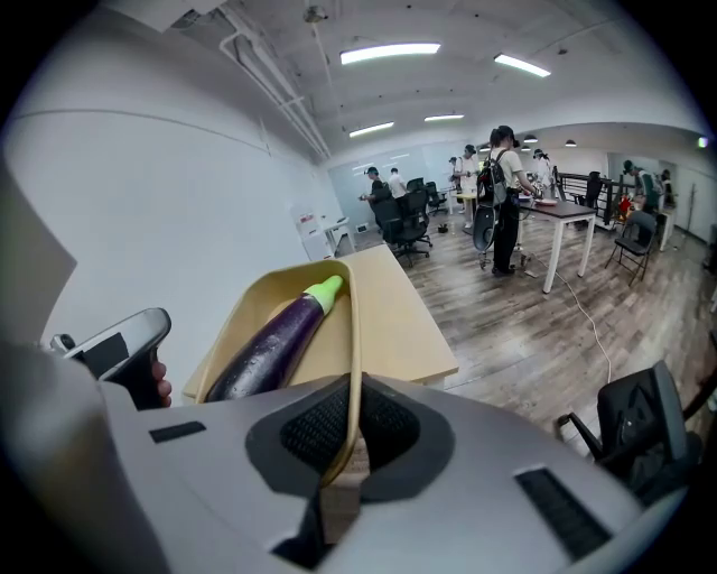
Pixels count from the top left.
Question: Distance of the spot at pixel (379, 242) relative to the spot at pixel (208, 230), in feet? Tell me briefly.
Answer: I get 10.6 ft.

Question: Could you estimate how far the spot at pixel (458, 147) is from the camera, in feet? Tell me briefly.
Answer: Its depth is about 12.7 ft.

Question: How far is the spot at pixel (466, 192) located from the spot at pixel (427, 379), in feet? Tell me briefly.
Answer: Around 12.1 ft, point to point.

Question: depth of the spot at pixel (379, 242) relative to the spot at pixel (427, 379), how much more
Answer in feet. Tell me briefly.
Answer: I'd say 11.0 ft.

Question: Please tell me the depth of the spot at pixel (208, 230) as seen from the camera. Answer in feet. Tell me briefly.
Answer: Approximately 2.6 ft.

Question: which one closer to camera, the spot at pixel (467, 318) or the spot at pixel (333, 135)? Tell me briefly.
Answer: It's the spot at pixel (467, 318).

Question: Estimate depth: the spot at pixel (466, 192). Answer in feet. Tell me briefly.
Answer: Estimated at 8.8 ft.

